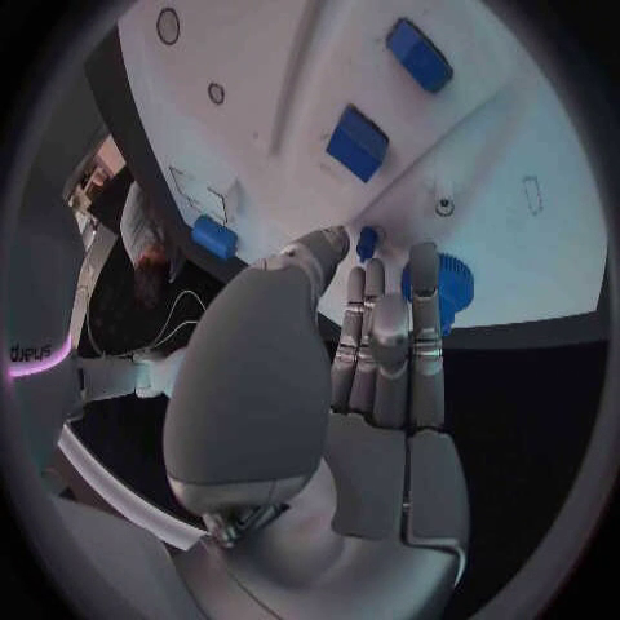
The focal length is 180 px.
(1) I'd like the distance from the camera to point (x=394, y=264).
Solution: It's 13.3 cm away.
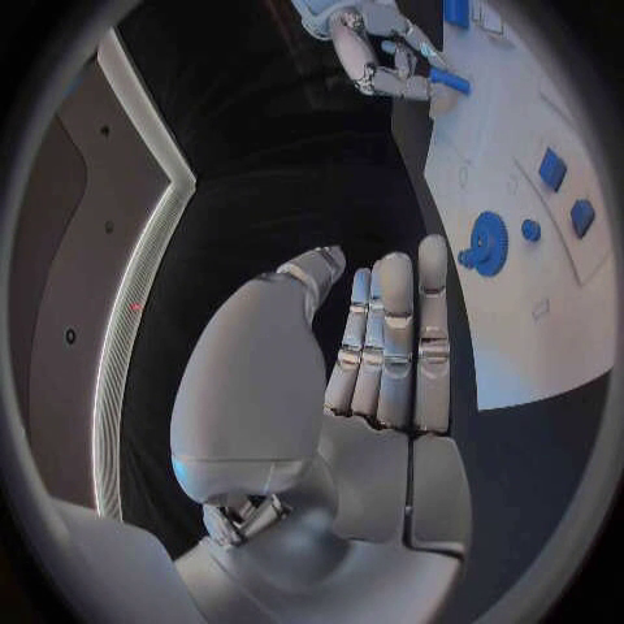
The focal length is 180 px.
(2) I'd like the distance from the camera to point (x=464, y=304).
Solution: It's 20.9 cm away.
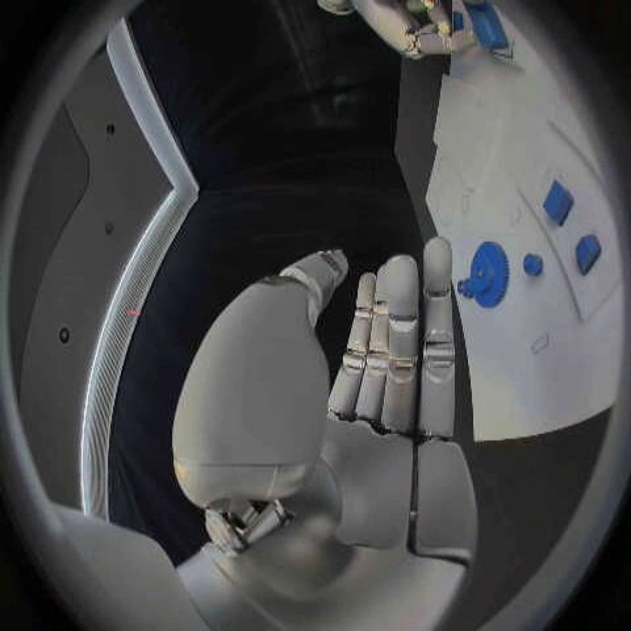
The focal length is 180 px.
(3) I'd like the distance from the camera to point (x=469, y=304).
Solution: It's 19.4 cm away.
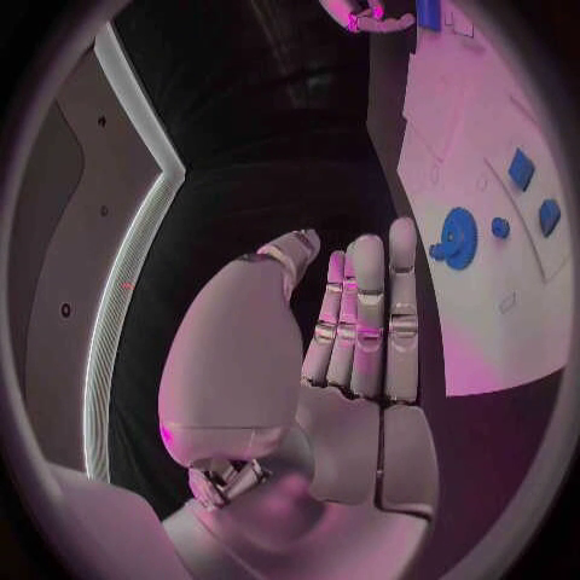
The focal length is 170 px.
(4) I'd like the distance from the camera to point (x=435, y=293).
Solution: It's 19.8 cm away.
